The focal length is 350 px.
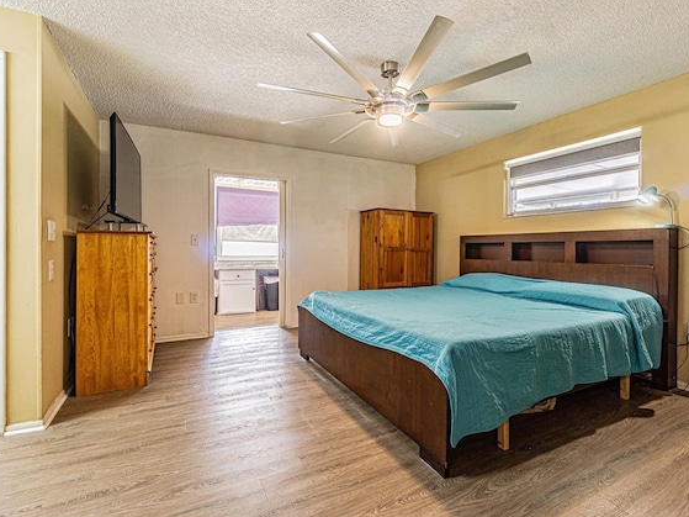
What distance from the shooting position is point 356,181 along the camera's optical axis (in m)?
5.10

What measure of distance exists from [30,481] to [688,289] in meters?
4.27

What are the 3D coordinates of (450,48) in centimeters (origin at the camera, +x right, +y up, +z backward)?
(72, 142, -231)

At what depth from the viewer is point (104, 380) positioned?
2601 mm

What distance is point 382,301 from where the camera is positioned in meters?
2.94

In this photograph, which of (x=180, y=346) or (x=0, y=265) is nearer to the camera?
(x=0, y=265)

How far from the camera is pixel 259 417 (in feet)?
7.27

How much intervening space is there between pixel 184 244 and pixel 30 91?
226 cm

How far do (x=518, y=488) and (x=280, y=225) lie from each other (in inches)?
152

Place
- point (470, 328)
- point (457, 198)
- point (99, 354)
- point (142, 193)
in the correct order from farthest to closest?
point (457, 198), point (142, 193), point (99, 354), point (470, 328)

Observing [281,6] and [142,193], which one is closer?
[281,6]

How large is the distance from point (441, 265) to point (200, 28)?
157 inches

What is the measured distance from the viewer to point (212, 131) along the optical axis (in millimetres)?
4116

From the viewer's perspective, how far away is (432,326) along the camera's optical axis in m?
1.95

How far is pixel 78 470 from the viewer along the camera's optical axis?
5.61ft

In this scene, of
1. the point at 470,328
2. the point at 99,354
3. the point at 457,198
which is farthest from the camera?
the point at 457,198

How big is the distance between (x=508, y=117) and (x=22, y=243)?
4.05 meters

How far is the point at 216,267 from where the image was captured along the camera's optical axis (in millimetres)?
5788

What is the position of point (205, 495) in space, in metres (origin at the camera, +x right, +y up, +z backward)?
(-0.60, -1.03, -1.53)

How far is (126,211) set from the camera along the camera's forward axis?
2.91 metres

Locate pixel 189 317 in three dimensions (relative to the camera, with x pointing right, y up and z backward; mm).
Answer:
(-1835, -703, -4183)

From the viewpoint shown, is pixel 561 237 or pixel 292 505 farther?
pixel 561 237

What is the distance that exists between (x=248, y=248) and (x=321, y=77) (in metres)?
4.30
